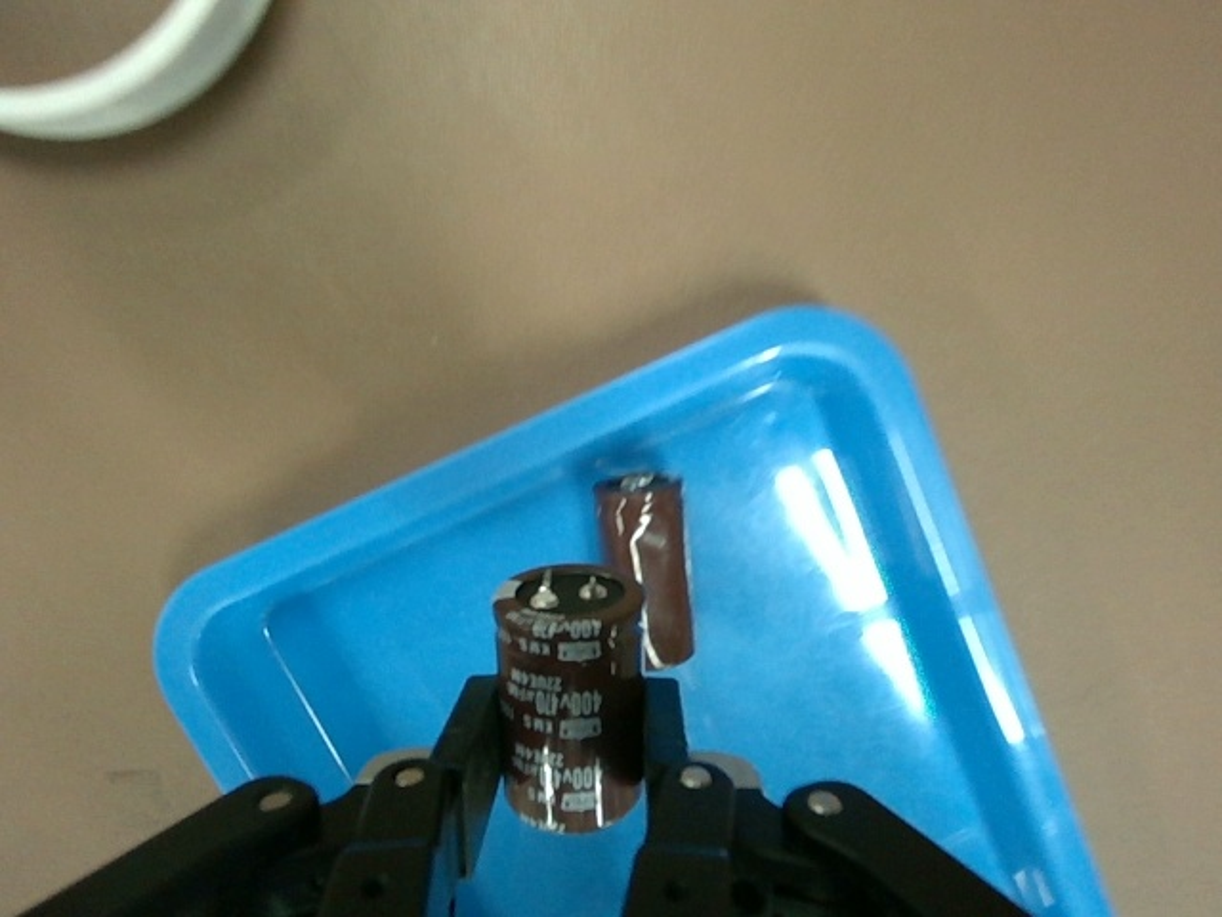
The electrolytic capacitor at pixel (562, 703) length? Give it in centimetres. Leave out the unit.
5.2
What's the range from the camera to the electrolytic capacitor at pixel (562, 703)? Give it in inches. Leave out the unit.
5.4
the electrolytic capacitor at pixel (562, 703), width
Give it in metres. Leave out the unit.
0.028
